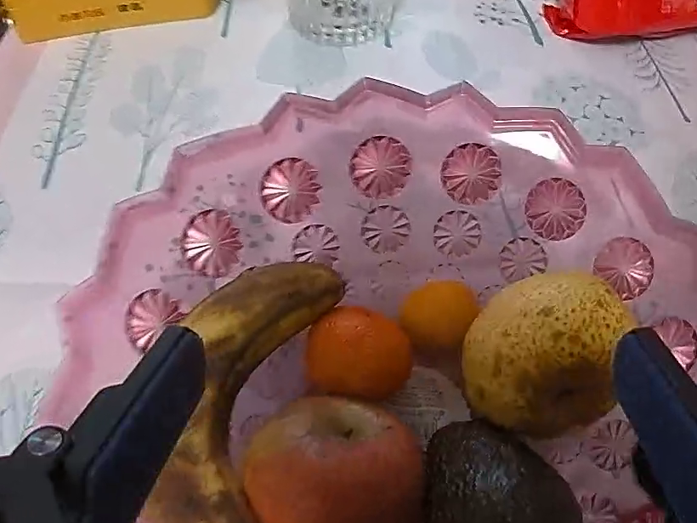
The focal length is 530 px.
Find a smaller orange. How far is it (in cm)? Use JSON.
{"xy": [439, 314], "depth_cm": 21.8}
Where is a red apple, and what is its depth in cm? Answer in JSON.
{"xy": [334, 487], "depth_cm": 14.8}
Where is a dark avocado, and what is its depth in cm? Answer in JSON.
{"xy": [501, 513], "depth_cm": 14.7}
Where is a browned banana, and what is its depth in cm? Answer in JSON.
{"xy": [228, 395], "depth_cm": 17.2}
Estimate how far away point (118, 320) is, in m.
0.179
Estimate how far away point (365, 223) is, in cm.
24.8
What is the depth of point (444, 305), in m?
0.219
